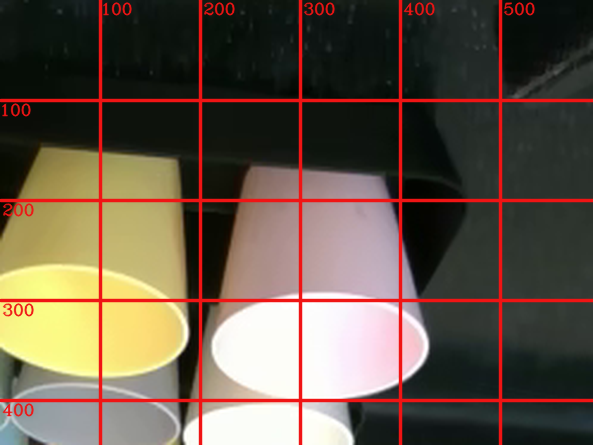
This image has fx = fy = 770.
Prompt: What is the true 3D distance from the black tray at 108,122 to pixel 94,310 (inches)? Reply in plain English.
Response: The segment joining the black tray at 108,122 and pixel 94,310 has a length of 3.2 in.

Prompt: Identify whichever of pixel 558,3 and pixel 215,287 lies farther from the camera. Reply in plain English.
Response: Of pixel 558,3 and pixel 215,287, the more remote from the camera is pixel 215,287.

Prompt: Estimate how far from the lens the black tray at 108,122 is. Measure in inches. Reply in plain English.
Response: The image puts the black tray at 108,122 at a depth of 10.6 in.

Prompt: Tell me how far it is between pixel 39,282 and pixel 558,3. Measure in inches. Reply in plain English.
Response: A string stretched from pixel 39,282 to pixel 558,3 would measure 9.7 in.

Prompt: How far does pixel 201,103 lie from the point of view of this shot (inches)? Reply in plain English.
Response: From the look of it, pixel 201,103 is 11.2 in from the camera.

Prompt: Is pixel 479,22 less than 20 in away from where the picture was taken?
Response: yes

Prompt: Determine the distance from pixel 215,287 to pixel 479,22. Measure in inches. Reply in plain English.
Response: distance from pixel 215,287 to pixel 479,22 is roughly 5.7 in

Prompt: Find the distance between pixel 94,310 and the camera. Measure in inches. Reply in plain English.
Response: The camera sees pixel 94,310 at a depth of 12.0 in.

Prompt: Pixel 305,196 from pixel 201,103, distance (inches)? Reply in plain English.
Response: In the real scene, pixel 305,196 and pixel 201,103 are separated by 2.0 in, point to point.

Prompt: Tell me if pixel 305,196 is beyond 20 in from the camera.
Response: no

